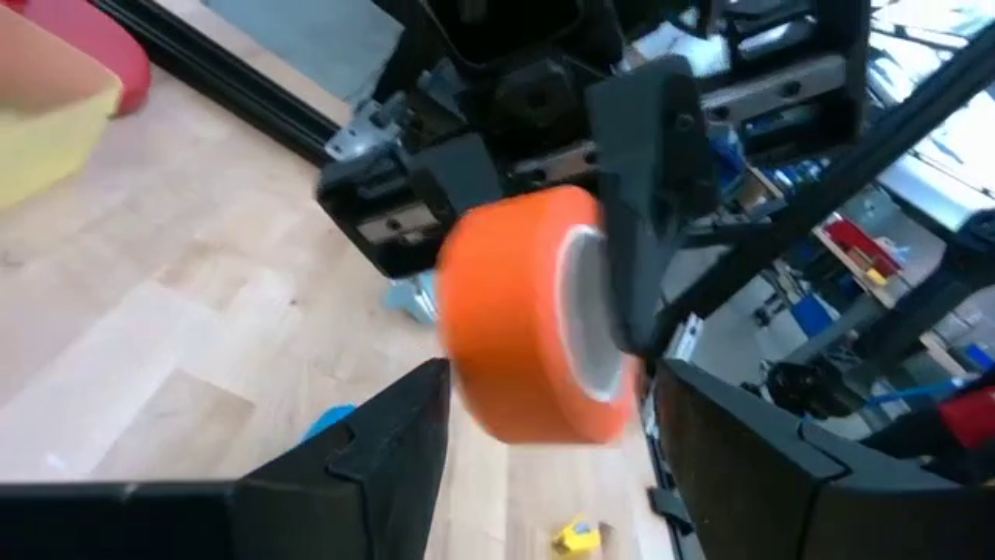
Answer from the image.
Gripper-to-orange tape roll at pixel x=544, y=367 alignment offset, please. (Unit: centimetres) left 0.2 and up 0.6
